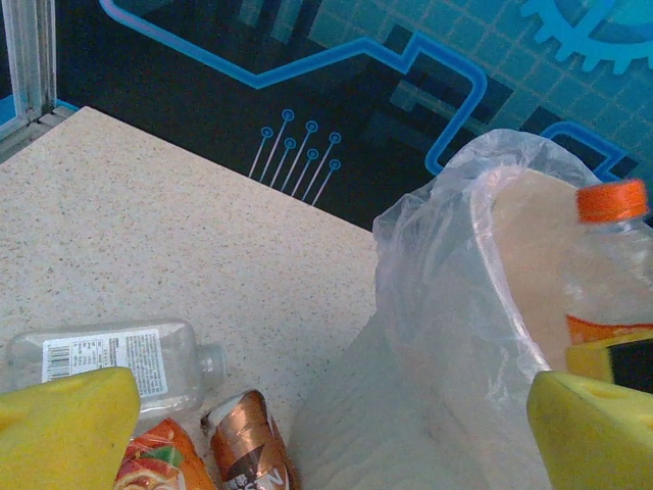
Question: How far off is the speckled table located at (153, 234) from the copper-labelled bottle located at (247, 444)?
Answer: ~280 mm.

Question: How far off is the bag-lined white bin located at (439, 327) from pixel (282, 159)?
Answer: ~468 mm.

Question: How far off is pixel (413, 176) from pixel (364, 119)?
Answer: ~115 mm.

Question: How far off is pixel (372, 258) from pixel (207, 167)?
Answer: ~290 mm.

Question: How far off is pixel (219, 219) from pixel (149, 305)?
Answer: ~164 mm.

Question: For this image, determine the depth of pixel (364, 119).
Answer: ~550 mm.

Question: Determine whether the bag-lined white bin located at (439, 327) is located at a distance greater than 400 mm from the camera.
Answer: No.

